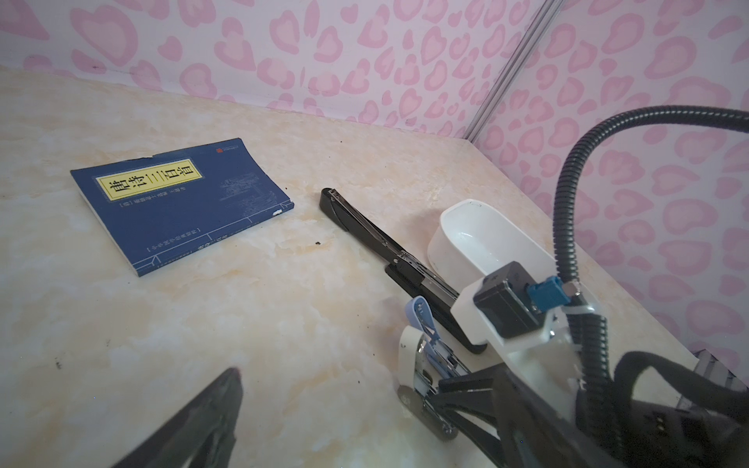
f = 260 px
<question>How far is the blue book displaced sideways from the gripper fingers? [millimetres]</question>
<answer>210 mm to the left</answer>
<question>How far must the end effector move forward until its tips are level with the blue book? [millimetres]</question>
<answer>approximately 217 mm</answer>
